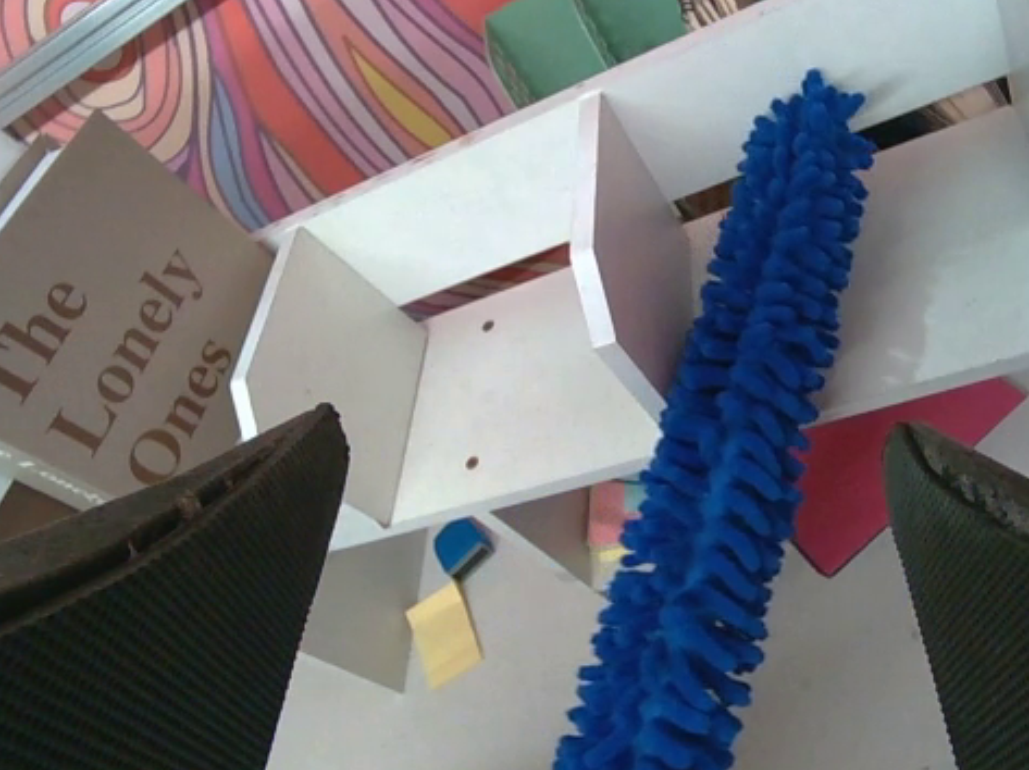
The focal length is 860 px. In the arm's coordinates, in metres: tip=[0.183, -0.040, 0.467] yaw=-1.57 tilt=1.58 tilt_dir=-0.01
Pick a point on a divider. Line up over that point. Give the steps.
Divider: at (631, 253)
Going straight down, the gripper lands at: (908, 750)
Gap right in the picture ≈ -0.062 m
Gap up in the picture ≈ 0.193 m
Picture right, in the arm's axes = (cos(yaw), sin(yaw)) = (cos(-1.57), sin(-1.57)) = (0.001, -1.000)
Picture up, in the arm's axes = (-sin(yaw), cos(yaw)) = (1.000, 0.001)
Move = gap right × picture right + gap up × picture up = -0.062 × (0.001, -1.000) + 0.193 × (1.000, 0.001) = (0.193, 0.062) m
Goal = tip + move = (0.183, -0.040) + (0.193, 0.062) = (0.376, 0.022) m
Length of the move = √(0.193² + 0.062²) = 0.203 m
Already lined up (within 0.02 m)? 0.203 ≥ 0.02, so no
